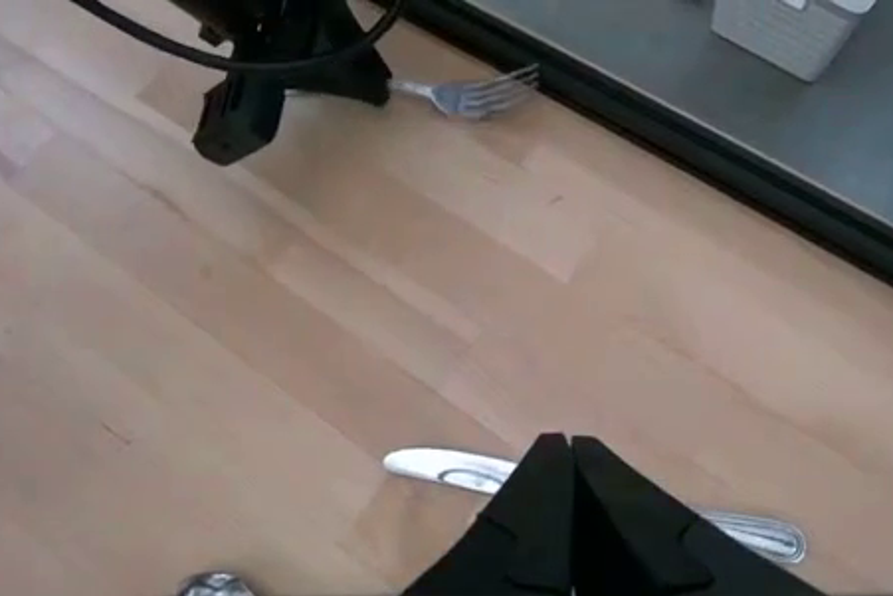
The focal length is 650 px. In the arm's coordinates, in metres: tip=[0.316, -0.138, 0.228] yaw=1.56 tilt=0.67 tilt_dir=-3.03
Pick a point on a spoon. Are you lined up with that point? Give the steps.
Spoon: pixel (452, 472)
Spot straight below the gripper: (575, 527)
Gap right in the picture ≈ -0.064 m
Gap up in the picture ≈ 0.028 m
Picture right, in the arm's axes = (cos(yaw), sin(yaw)) = (cos(1.56), sin(1.56)) = (0.011, 1.000)
Picture up, in the arm's axes = (-sin(yaw), cos(yaw)) = (-1.000, 0.011)
Move = gap right × picture right + gap up × picture up = -0.064 × (0.011, 1.000) + 0.028 × (-1.000, 0.011) = (-0.029, -0.064) m
Goal = tip + move = (0.316, -0.138) + (-0.029, -0.064) = (0.287, -0.202) m
Distance to move = √((-0.029)² + (-0.064)²) = 0.070 m
Lined up (within 0.02 m)? 0.070 ≥ 0.02, so no
